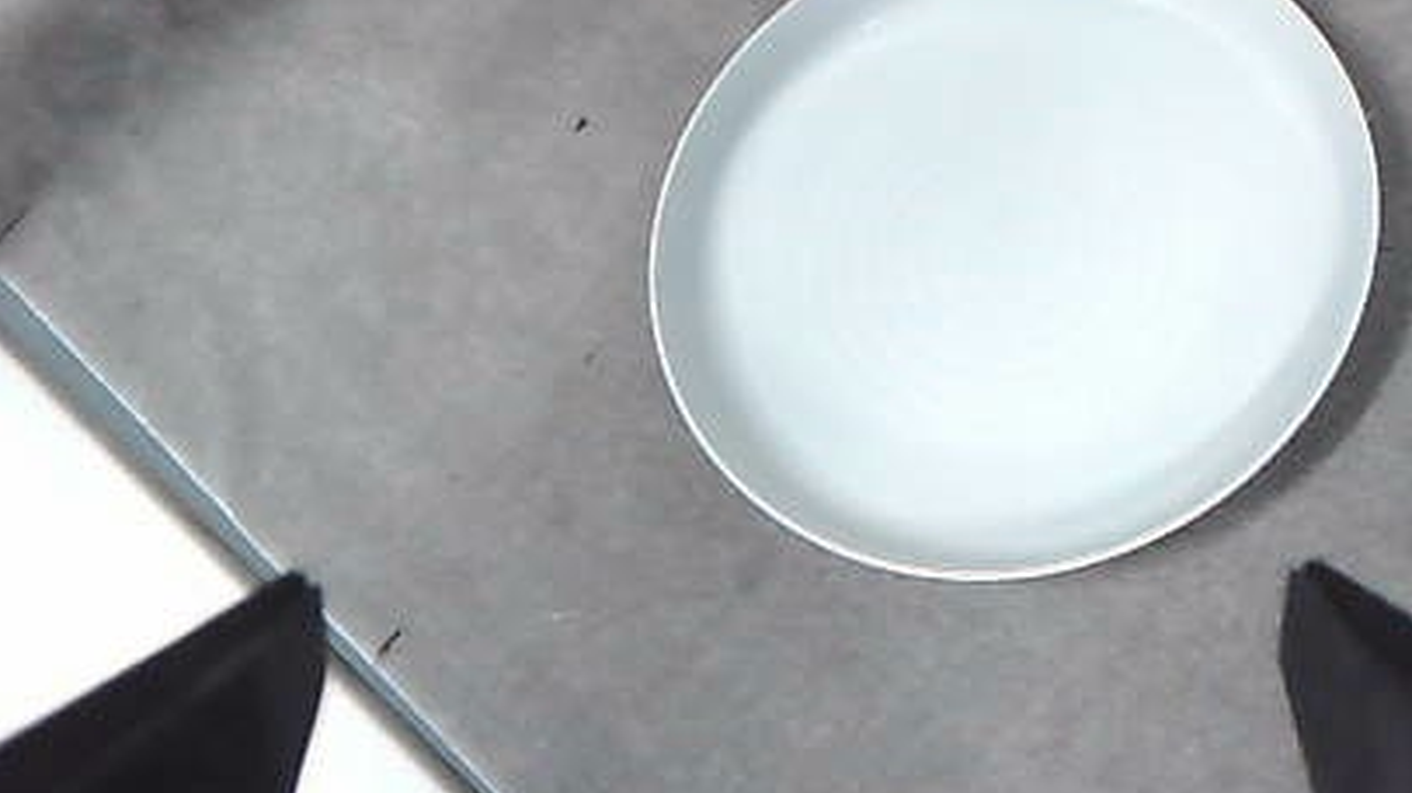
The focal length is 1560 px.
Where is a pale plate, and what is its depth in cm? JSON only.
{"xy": [1017, 238], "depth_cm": 40.5}
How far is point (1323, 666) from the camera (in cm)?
11.3
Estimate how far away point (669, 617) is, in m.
0.397
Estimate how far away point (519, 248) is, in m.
0.461
